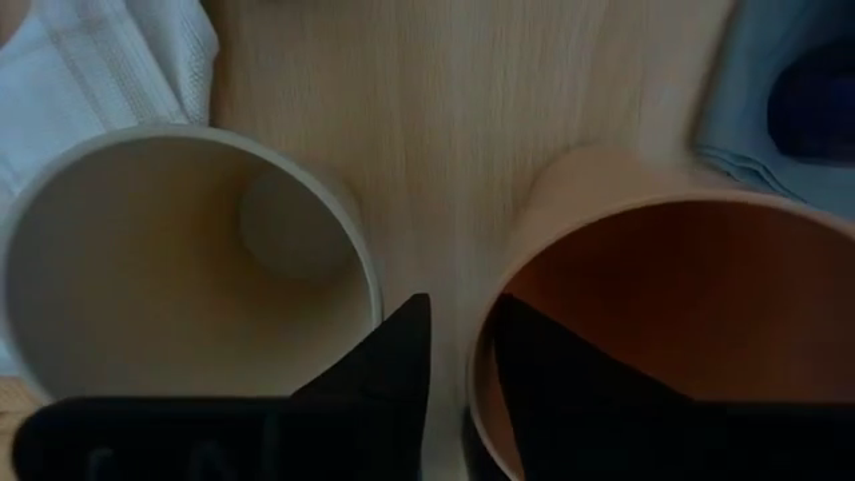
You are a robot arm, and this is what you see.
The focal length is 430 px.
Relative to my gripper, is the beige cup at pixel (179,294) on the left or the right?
left

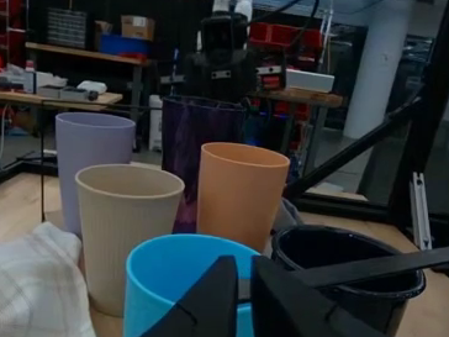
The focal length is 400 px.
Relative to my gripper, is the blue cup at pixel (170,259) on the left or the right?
left

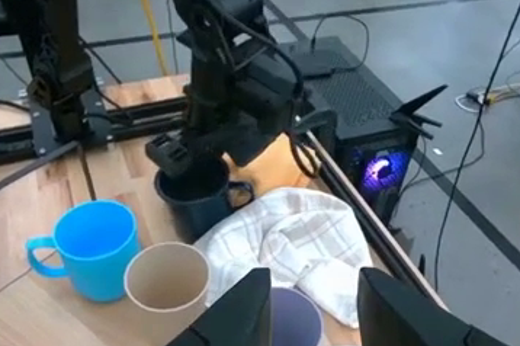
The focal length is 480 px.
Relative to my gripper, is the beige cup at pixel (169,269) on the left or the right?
left

